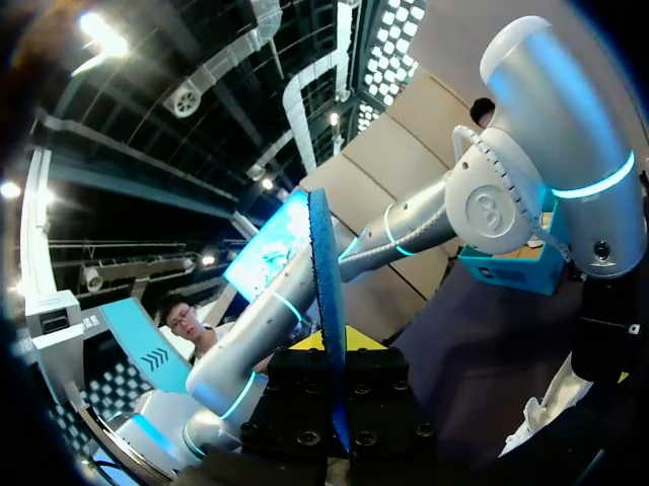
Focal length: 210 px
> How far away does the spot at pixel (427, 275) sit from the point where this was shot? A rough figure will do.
around 2.1 metres
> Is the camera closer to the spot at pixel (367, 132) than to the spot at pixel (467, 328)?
no
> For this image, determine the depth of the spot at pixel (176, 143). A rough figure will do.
around 3.3 metres
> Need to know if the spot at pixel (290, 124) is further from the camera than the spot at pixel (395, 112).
yes
